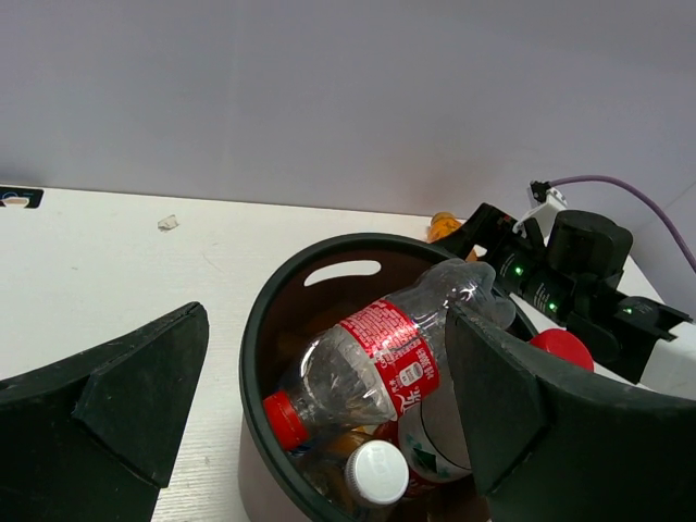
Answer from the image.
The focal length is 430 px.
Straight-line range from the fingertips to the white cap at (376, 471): 4.5 in.
